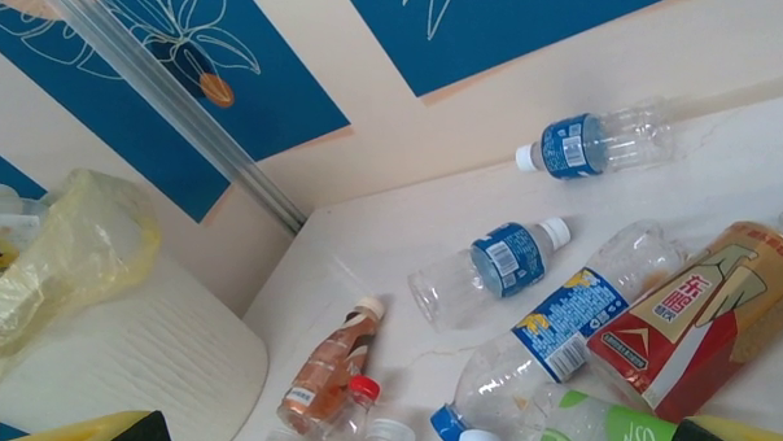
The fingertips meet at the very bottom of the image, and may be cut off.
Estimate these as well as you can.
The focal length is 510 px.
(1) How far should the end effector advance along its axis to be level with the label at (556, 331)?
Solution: 24.0 cm
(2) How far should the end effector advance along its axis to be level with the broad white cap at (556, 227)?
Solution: 38.3 cm
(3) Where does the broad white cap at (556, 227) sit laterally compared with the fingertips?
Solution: 13.5 cm right
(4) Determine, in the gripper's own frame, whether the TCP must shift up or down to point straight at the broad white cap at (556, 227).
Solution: down
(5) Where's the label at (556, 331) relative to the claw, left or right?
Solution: right
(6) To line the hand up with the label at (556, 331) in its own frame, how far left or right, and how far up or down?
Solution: 10.3 cm right, 14.4 cm down
